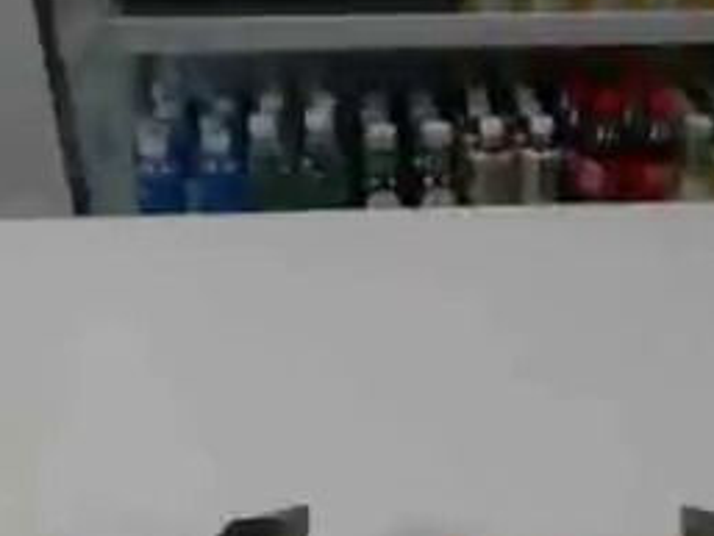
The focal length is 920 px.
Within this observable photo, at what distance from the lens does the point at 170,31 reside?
1.136 metres

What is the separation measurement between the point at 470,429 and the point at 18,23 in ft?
5.325

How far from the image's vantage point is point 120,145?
1.247 meters

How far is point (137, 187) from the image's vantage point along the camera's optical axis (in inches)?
49.00

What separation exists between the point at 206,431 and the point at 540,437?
11.7cm

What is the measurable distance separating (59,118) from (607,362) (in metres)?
0.888

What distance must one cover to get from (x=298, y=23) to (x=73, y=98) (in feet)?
0.904

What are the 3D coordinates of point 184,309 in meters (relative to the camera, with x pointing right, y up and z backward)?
(-0.073, -0.018, -0.405)

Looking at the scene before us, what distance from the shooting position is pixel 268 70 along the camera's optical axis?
1.384 m

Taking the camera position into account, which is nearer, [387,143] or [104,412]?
[104,412]

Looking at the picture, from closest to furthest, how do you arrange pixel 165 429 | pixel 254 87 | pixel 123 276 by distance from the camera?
pixel 165 429, pixel 123 276, pixel 254 87

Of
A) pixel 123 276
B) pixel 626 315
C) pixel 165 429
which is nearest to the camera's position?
pixel 165 429

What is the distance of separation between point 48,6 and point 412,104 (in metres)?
0.501

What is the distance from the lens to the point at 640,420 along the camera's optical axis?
32.2 cm

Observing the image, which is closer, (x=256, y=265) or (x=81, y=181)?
(x=256, y=265)

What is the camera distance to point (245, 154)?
48.52 inches

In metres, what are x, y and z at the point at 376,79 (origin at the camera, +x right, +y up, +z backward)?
(0.032, 0.281, -1.384)

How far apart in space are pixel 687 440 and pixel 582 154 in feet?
3.139

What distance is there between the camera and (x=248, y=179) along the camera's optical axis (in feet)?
4.029

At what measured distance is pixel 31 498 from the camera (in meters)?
0.302

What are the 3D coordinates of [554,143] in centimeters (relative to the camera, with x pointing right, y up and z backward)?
(26.9, 16.9, -123.1)

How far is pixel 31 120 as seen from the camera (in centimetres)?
181.3

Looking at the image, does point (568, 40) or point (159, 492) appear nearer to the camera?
point (159, 492)
